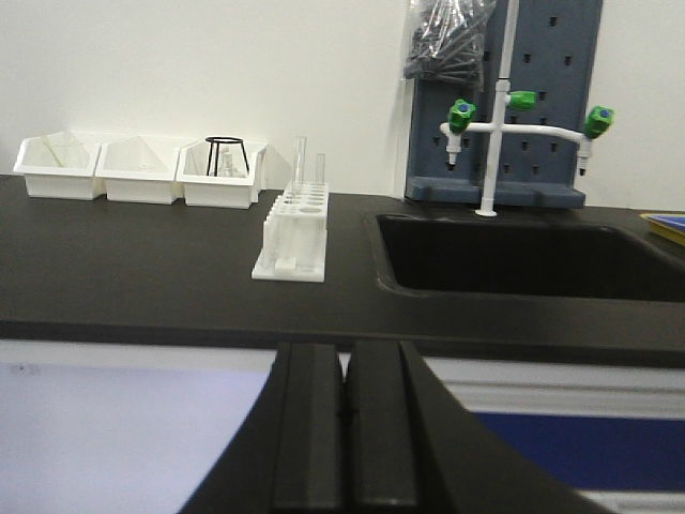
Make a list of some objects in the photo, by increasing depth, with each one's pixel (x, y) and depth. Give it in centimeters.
- white lab faucet: [599, 119], 91.4 cm
- white plastic bin: [239, 191], 108.1 cm
- black metal ring stand: [215, 141], 111.4 cm
- black sink: [423, 254], 112.2 cm
- clear plastic bag: [448, 35], 113.4 cm
- white plastic bin: [62, 165], 114.8 cm
- blue pegboard drying rack: [554, 46], 119.5 cm
- white plastic bin: [134, 168], 121.3 cm

